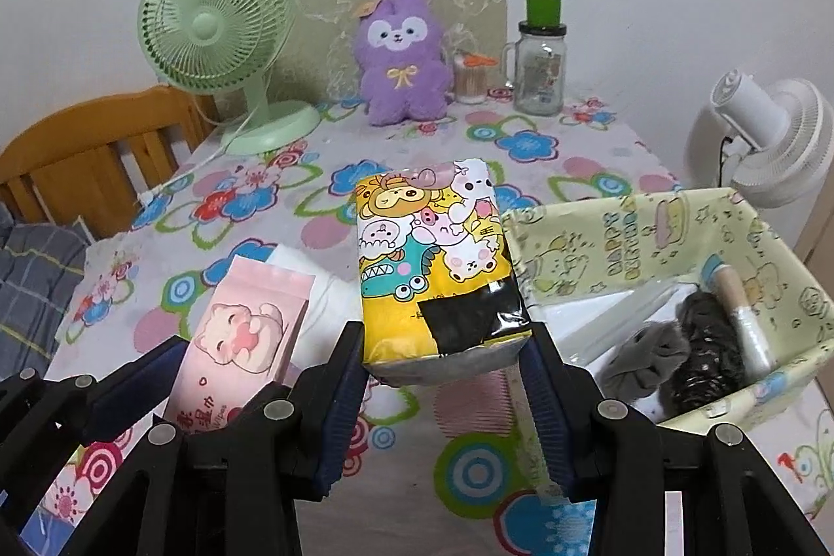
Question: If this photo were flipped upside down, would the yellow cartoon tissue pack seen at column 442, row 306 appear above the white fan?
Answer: Yes

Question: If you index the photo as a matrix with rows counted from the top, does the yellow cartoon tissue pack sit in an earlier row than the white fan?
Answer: No

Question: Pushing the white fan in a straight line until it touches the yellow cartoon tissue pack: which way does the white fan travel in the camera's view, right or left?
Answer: Left

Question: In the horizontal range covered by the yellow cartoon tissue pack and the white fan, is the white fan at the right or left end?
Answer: Right

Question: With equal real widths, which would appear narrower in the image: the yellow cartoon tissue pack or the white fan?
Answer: The white fan

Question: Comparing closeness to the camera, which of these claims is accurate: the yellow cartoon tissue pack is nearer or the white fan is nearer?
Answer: The yellow cartoon tissue pack is nearer

